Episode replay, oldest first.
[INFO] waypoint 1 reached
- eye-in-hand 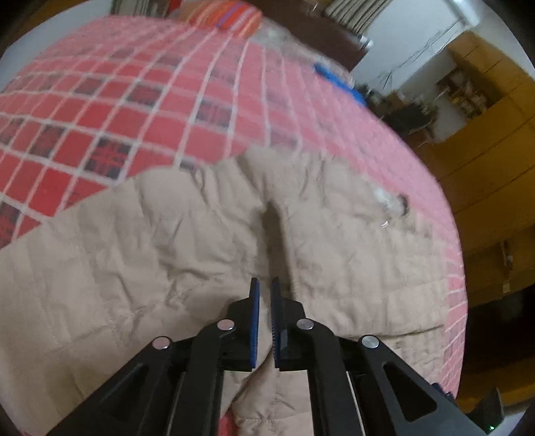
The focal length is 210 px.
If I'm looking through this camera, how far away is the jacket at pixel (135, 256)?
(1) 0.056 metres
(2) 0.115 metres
2
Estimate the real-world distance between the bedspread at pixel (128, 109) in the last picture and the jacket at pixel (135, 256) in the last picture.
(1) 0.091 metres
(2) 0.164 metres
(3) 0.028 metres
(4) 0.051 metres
2
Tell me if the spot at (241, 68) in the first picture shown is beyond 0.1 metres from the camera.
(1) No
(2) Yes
2
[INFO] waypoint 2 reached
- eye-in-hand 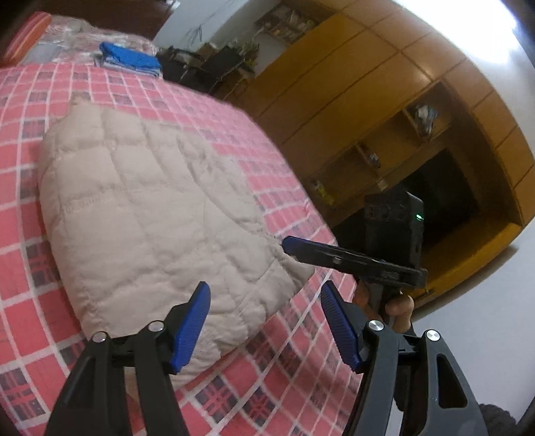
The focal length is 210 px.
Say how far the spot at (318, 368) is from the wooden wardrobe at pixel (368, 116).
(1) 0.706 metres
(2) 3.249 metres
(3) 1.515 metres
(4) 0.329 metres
3
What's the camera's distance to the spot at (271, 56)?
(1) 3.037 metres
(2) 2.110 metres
2
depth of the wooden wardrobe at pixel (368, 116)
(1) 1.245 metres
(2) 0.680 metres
1
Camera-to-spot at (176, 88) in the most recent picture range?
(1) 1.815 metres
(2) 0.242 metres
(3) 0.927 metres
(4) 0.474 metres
4
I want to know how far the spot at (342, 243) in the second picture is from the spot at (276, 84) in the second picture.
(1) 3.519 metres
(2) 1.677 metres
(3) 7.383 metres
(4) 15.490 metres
2
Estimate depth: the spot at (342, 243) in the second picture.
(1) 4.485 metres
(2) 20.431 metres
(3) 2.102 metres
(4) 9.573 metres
3
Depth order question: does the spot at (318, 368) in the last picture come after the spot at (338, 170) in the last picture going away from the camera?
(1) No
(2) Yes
1
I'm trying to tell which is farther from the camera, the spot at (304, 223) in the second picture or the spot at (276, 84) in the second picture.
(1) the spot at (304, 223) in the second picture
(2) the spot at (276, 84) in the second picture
2
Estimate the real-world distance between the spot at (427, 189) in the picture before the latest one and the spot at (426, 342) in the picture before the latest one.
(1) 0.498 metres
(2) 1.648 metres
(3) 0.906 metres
1
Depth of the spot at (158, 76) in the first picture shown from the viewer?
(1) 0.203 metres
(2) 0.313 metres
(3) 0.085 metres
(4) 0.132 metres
1
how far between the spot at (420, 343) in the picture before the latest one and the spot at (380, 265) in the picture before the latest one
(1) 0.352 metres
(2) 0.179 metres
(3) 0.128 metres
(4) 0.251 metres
2
